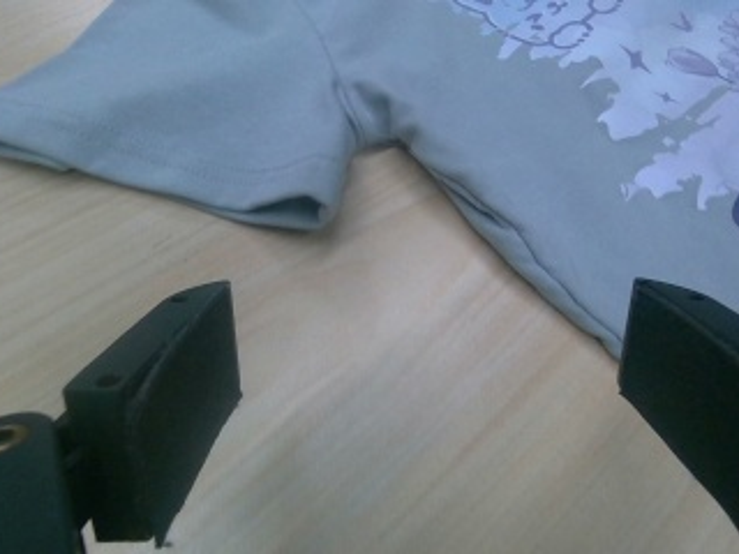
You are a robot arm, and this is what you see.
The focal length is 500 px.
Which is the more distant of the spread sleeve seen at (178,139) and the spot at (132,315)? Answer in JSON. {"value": "spread sleeve seen at (178,139)"}
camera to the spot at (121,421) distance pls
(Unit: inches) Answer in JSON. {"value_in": 2.5}
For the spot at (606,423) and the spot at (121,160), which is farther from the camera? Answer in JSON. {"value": "spot at (121,160)"}
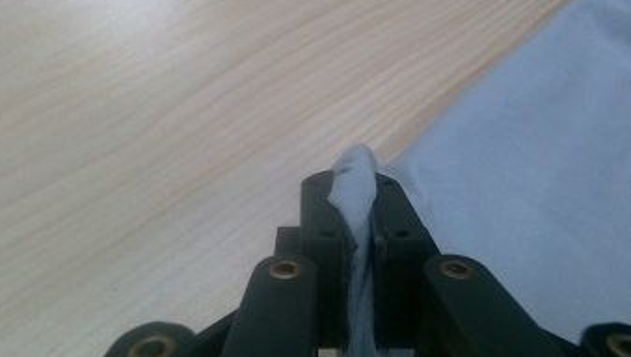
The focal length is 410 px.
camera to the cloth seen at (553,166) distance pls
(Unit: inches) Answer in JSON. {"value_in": 8.4}
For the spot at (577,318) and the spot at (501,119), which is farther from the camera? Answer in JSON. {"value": "spot at (501,119)"}
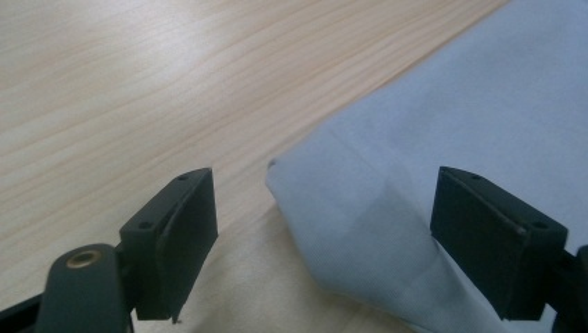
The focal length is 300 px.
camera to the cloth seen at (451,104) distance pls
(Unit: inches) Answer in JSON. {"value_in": 6.4}
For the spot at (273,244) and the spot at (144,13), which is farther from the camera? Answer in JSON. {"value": "spot at (144,13)"}
